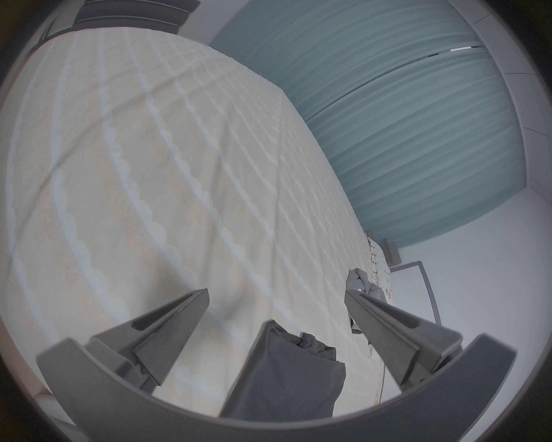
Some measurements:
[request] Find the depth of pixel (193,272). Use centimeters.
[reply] Estimated at 14.8 centimeters.
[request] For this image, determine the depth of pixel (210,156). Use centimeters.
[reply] I'd say 21.9 centimeters.
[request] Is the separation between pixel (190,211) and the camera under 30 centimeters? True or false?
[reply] true
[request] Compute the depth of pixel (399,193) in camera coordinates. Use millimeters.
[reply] The camera is 1175 millimeters from pixel (399,193).
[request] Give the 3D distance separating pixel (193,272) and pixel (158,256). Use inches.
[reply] It's about 1.6 inches.
